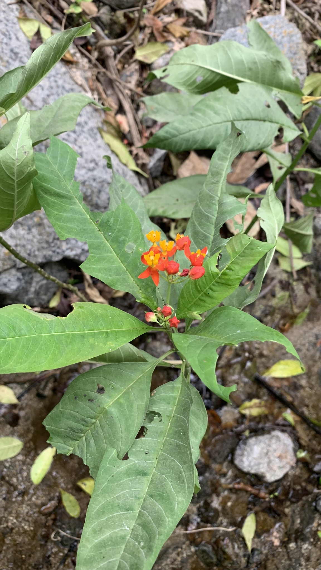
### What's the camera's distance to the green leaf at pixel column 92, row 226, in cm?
30.2

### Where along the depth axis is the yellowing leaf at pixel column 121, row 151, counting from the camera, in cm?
49.5

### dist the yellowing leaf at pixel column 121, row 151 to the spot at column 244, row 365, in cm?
28.5

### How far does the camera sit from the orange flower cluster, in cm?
28.3

